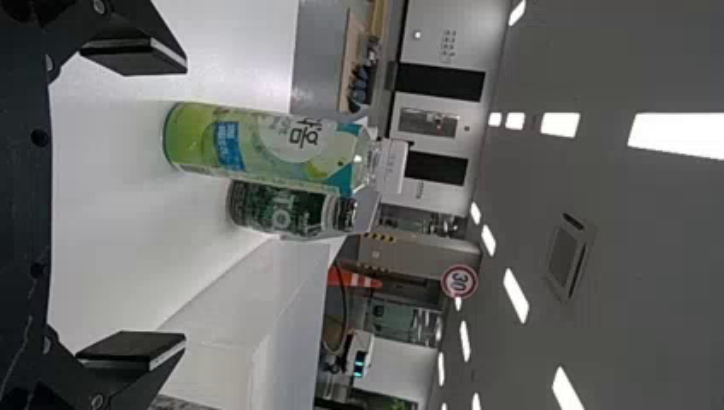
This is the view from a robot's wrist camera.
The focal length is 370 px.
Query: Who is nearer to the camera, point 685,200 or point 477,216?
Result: Point 685,200
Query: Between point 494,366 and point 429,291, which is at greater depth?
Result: Point 429,291
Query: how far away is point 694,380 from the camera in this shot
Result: Around 2.09 m
